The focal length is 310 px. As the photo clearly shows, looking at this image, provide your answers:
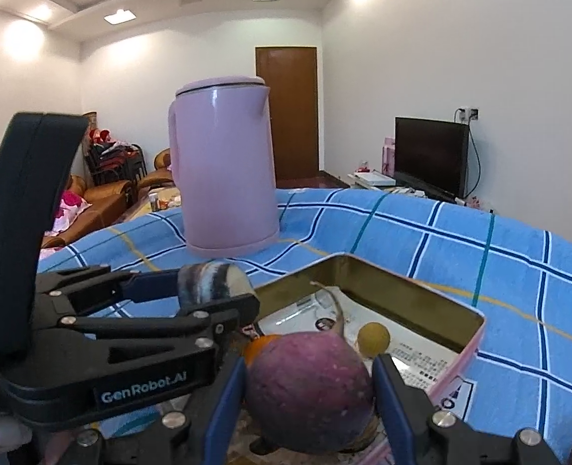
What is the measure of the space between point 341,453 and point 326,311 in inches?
5.51

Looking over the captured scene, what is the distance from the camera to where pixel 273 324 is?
245 millimetres

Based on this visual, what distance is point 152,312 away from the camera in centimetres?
27.8

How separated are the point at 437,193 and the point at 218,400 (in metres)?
1.921

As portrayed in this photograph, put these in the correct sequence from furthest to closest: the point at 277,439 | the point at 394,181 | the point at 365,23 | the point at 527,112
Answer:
the point at 365,23
the point at 394,181
the point at 527,112
the point at 277,439

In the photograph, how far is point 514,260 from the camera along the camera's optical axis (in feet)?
0.906

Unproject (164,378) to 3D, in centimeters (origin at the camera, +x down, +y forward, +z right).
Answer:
(4.9, 9.2, -4.4)

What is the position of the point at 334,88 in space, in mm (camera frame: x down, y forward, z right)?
(-1931, 3705, 592)

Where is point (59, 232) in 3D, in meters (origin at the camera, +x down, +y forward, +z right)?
(-0.094, 1.989, -1.837)

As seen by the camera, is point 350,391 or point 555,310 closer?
point 350,391

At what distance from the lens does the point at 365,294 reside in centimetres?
27.0

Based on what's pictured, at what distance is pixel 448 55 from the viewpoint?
1.582 metres

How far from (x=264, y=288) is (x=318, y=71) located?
4583 millimetres

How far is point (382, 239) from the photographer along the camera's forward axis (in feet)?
1.180

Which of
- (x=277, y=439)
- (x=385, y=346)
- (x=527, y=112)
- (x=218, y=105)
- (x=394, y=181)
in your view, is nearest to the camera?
(x=277, y=439)

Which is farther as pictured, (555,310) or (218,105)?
(218,105)

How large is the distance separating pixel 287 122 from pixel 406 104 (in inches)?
91.38

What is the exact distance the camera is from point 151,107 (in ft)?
12.541

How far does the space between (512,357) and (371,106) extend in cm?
301.0

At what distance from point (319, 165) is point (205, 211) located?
14.226 feet

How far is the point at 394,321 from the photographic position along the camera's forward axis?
0.244 m

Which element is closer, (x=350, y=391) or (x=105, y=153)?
(x=350, y=391)

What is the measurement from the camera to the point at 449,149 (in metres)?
1.591
